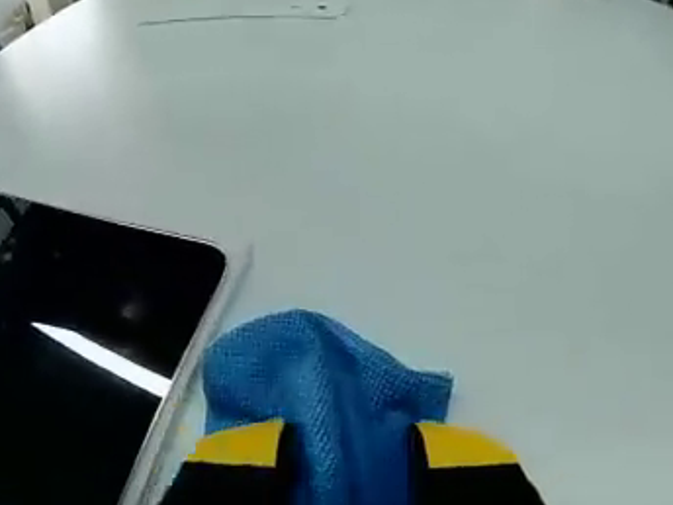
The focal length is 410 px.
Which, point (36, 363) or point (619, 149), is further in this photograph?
point (619, 149)

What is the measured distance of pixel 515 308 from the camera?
0.159 m

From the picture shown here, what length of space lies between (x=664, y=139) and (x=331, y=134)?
0.261 m

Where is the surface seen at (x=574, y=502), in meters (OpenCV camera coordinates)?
(0.084, 0.088, 0.107)

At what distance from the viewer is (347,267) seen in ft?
0.578

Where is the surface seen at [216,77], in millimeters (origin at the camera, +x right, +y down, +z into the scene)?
(-99, -145, 309)

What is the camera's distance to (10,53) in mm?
520

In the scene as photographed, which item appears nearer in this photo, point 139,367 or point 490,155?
point 139,367

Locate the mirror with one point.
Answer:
[61,343]

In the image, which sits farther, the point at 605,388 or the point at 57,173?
the point at 57,173

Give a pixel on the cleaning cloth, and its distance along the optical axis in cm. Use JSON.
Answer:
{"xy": [325, 390], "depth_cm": 10.8}

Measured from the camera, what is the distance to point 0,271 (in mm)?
179

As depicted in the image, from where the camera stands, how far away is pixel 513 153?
0.224 metres

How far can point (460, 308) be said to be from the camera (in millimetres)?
160

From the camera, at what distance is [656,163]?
0.219m

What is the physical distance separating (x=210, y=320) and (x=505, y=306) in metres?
0.120

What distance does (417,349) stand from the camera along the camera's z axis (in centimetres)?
14.9

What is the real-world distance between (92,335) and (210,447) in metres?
0.099

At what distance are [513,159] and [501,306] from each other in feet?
0.339
